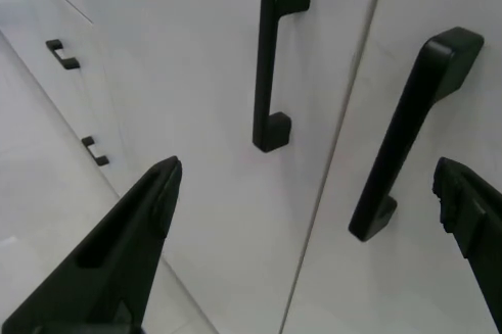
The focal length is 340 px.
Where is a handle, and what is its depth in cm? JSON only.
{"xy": [448, 53], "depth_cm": 9.3}
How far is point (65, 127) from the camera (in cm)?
106.0
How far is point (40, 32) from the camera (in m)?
0.704
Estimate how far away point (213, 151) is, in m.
0.285
